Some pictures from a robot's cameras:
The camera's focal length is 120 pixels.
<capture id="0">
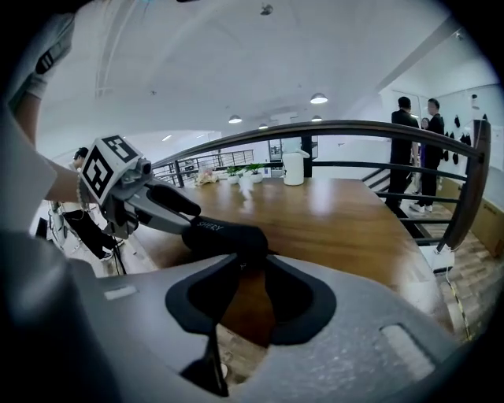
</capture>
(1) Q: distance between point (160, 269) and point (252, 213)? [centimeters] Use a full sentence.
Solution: In the real scene, point (160, 269) and point (252, 213) are separated by 23.1cm, point to point.
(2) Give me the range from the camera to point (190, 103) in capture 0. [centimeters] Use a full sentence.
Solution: The photo places point (190, 103) in capture 0 at a depth of 273.5cm.
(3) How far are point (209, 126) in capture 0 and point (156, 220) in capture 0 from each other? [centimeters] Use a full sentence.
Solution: distance from point (209, 126) in capture 0 to point (156, 220) in capture 0 is roughly 493.4cm
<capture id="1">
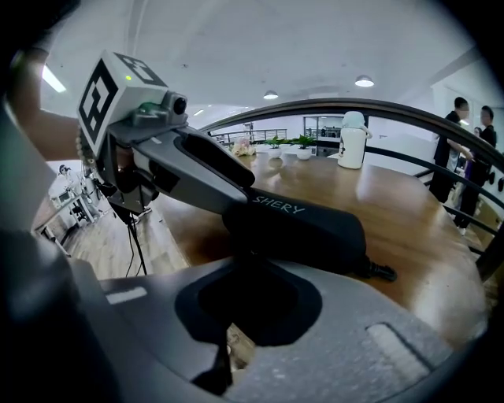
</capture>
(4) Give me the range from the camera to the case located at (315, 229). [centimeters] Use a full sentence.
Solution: Measured from the camera, the case located at (315, 229) is 7.7cm away.
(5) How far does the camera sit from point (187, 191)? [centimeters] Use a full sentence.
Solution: The distance from the camera to point (187, 191) is 8.3cm.
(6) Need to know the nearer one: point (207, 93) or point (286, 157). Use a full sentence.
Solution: Between point (286, 157) and point (207, 93), the nearer to the camera turns out to be point (286, 157).
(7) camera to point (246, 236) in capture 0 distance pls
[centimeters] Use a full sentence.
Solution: Point (246, 236) in capture 0 has a depth from the camera of 14.9cm.
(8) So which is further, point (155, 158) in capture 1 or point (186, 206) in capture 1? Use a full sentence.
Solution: Seen from the camera, of point (155, 158) in capture 1 and point (186, 206) in capture 1 the further one is point (186, 206) in capture 1.
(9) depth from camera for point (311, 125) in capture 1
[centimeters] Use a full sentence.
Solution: From the lens, point (311, 125) in capture 1 is about 469.9cm away.
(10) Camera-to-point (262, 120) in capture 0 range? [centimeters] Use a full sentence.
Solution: The estimated depth of point (262, 120) in capture 0 from the camera is 478.1cm.
